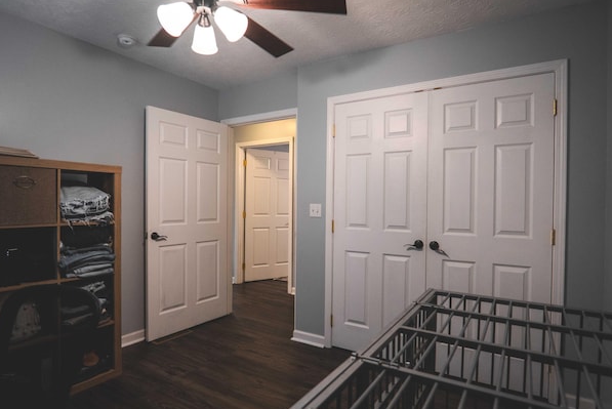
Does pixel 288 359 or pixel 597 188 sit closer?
pixel 597 188

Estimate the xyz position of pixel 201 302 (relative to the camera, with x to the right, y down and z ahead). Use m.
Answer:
(-1.04, 0.98, 3.42)

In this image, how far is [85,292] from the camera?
5.01 feet

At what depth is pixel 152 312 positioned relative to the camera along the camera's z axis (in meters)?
2.99

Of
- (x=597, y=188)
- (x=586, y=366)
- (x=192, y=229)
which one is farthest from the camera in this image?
(x=192, y=229)

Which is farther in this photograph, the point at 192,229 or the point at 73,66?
the point at 192,229

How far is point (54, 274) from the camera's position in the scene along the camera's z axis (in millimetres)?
2133

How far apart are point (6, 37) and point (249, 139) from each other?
9.83ft

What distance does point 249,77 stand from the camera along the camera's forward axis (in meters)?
3.37

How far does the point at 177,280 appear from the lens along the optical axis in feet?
10.5

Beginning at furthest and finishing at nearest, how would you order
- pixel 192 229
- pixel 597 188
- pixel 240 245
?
pixel 240 245 > pixel 192 229 > pixel 597 188

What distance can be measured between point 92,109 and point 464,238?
2975 millimetres

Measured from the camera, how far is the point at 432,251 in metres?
2.54

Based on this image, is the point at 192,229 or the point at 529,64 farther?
the point at 192,229

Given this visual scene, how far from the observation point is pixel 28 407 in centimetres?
128

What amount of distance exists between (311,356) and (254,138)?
318 centimetres

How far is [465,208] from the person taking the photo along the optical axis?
7.97 feet

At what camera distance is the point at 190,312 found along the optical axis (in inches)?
130

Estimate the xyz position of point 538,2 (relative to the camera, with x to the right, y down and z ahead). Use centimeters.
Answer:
(139, -120, 208)

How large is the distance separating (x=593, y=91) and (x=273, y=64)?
2.29 metres

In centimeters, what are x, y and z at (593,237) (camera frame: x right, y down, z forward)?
(170, 19, 205)

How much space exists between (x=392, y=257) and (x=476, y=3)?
5.80 ft

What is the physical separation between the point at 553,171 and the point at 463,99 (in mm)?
731
